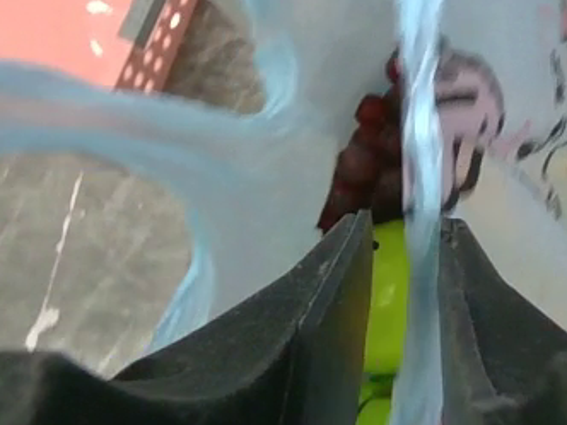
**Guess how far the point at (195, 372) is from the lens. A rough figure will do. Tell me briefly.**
Depth: 3 inches.

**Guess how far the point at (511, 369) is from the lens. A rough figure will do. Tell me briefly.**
Depth: 3 inches.

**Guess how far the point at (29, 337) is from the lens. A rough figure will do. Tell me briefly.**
Depth: 19 inches.

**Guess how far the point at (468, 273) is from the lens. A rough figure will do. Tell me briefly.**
Depth: 4 inches.

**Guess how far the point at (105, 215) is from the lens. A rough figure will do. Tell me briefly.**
Depth: 19 inches.

